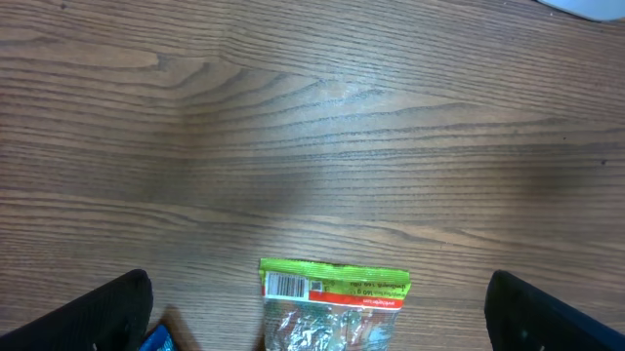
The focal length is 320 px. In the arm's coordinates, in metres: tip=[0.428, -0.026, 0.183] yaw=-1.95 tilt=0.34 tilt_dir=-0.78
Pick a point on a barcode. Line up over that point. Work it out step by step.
Barcode: pixel (285, 286)
Where the gripper would land: (283, 184)
Offset right in the picture ≈ 0.002 m
Offset up in the picture ≈ -0.096 m
Picture right, in the arm's axes = (cos(yaw), sin(yaw)) = (cos(-1.95), sin(-1.95)) = (-0.370, -0.929)
Picture up, in the arm's axes = (-sin(yaw), cos(yaw)) = (0.929, -0.370)
Move = offset right * picture right + offset up * picture up = 0.002 * (-0.370, -0.929) + (-0.096) * (0.929, -0.370) = (-0.090, 0.034) m
Goal = tip + move = (0.428, -0.026) + (-0.090, 0.034) = (0.338, 0.008) m
Distance to move = sqrt((-0.090)^2 + 0.034^2) = 0.096 m
Lined up before moving (within 0.02 m)? 0.096 >= 0.02, so no
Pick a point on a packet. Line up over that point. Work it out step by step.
Packet: pixel (333, 302)
Where the gripper would land: (283, 184)
Offset right in the picture ≈ 0.048 m
Offset up in the picture ≈ -0.117 m
Picture right, in the arm's axes = (cos(yaw), sin(yaw)) = (cos(-1.95), sin(-1.95)) = (-0.370, -0.929)
Picture up, in the arm's axes = (-sin(yaw), cos(yaw)) = (0.929, -0.370)
Move = offset right * picture right + offset up * picture up = 0.048 * (-0.370, -0.929) + (-0.117) * (0.929, -0.370) = (-0.126, -0.001) m
Goal = tip + move = (0.428, -0.026) + (-0.126, -0.001) = (0.302, -0.027) m
Distance to move = sqrt((-0.126)^2 + (-0.001)^2) = 0.126 m
Lined up before moving (within 0.02 m)? 0.126 >= 0.02, so no
